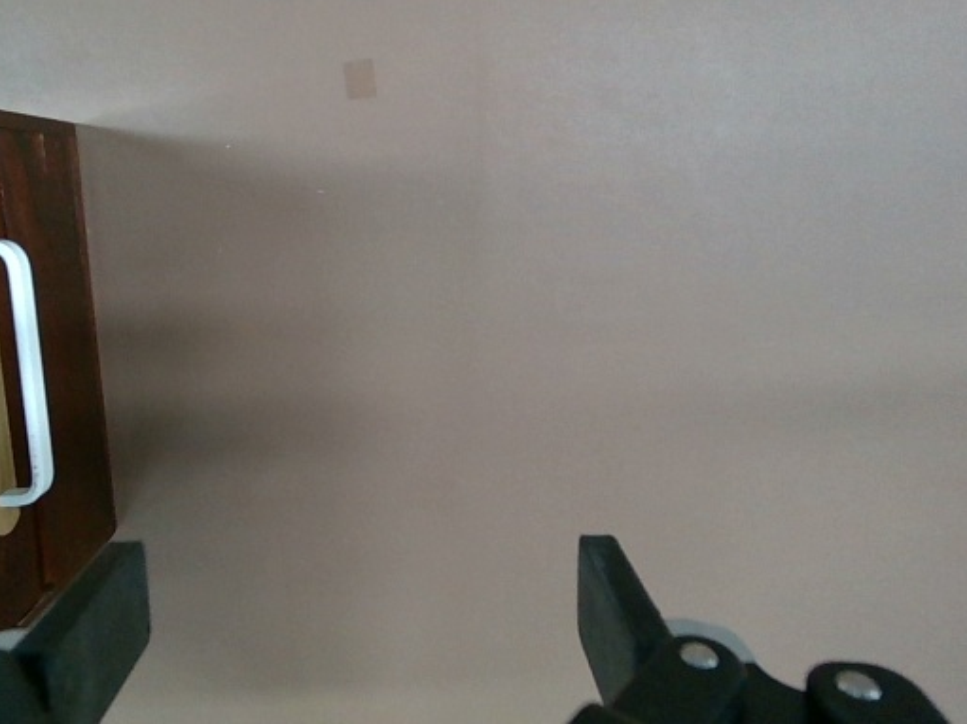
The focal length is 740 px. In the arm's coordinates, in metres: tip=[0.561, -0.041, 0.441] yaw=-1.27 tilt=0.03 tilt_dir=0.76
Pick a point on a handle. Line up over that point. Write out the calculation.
Handle: pixel (4, 250)
Spot straight below the gripper: (402, 272)
Offset right in the image ≈ -0.237 m
Offset up in the image ≈ 0.036 m
Image right, in the arm's axes = (cos(yaw), sin(yaw)) = (cos(-1.27), sin(-1.27)) = (0.296, -0.955)
Image up, in the arm's axes = (-sin(yaw), cos(yaw)) = (0.955, 0.296)
Move = offset right * image right + offset up * image up = -0.237 * (0.296, -0.955) + 0.036 * (0.955, 0.296) = (-0.036, 0.237) m
New position = tip + move = (0.561, -0.041) + (-0.036, 0.237) = (0.525, 0.196) m
Distance to move = sqrt((-0.036)^2 + 0.237^2) = 0.240 m
Lined up before moving (within 0.02 m)? 0.240 >= 0.02, so no
